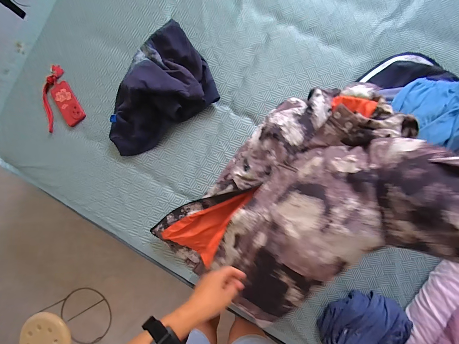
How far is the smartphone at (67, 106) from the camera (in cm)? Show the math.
Opposite edges: (55, 83), (78, 123)
Real size across the line of sight ≈ 17.5 cm
Apparent size = √((78 − 55)² + (123 − 83)²) = 46 px
Focal length ≈ 230 px
Distance = focal length × real size ÷ apparent size = 230 × 17.5 ÷ 46 = 87.5 cm
